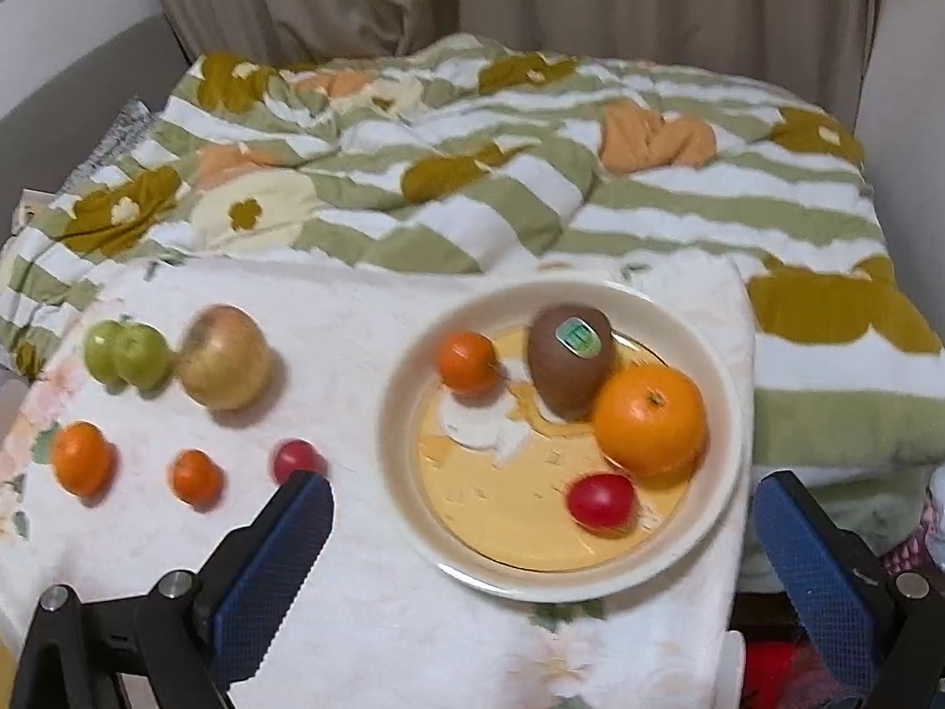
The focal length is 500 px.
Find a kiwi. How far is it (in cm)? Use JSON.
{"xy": [571, 346], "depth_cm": 27.1}
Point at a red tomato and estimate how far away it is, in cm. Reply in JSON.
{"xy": [599, 501], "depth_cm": 23.1}
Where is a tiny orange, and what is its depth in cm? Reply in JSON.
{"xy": [194, 476], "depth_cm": 25.2}
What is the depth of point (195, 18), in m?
1.130
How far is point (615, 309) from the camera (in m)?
0.318
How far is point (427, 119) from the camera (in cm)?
95.7
